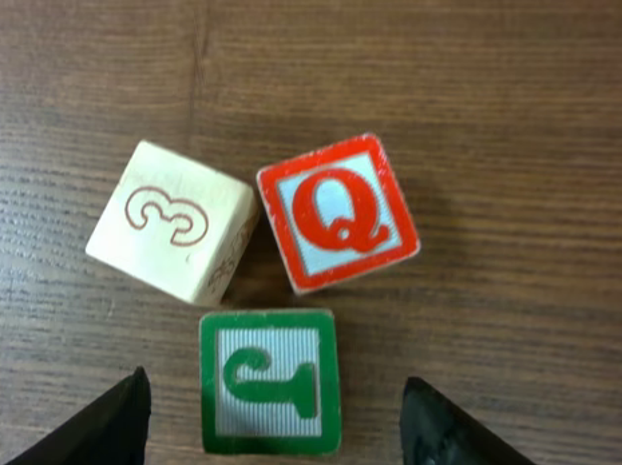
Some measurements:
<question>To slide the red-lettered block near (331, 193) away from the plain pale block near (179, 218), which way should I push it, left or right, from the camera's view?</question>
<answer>right</answer>
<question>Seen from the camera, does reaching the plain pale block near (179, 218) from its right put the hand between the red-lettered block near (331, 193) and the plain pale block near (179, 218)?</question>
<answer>yes</answer>
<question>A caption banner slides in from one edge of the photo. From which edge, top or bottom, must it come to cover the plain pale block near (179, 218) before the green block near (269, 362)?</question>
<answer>top</answer>
